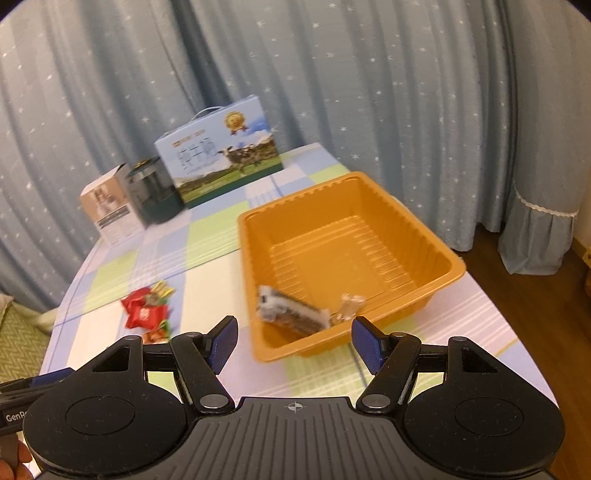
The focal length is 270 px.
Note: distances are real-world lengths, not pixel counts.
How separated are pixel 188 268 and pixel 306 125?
59.6 centimetres

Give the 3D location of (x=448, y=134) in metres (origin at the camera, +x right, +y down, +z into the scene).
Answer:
(0.613, -0.484, 0.913)

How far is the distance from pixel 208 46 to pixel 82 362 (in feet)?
2.708

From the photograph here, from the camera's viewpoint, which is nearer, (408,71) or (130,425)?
(130,425)

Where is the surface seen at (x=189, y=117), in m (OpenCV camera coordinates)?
(-0.303, -0.395, 0.680)

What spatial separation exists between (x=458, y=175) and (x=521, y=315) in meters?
0.682

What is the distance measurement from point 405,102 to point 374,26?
32.1cm

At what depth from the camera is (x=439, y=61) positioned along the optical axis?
73.5cm

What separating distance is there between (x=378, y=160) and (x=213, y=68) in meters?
0.652

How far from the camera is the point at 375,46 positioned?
72.2 centimetres

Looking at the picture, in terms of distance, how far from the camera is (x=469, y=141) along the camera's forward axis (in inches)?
34.69

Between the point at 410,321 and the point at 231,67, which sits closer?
the point at 410,321

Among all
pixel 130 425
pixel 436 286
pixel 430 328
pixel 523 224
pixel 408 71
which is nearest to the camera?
pixel 130 425

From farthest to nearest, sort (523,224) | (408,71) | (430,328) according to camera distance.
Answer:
1. (523,224)
2. (408,71)
3. (430,328)

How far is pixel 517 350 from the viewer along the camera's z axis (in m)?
0.203

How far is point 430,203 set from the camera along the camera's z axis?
1.165m

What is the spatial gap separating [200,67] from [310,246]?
0.687m

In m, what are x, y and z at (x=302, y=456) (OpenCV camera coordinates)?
(0.001, 0.037, 0.041)

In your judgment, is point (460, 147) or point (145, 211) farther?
point (460, 147)

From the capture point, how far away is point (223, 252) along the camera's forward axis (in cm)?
48.6

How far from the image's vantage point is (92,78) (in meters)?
0.547

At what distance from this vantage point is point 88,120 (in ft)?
2.076

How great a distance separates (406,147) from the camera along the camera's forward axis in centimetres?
101.2
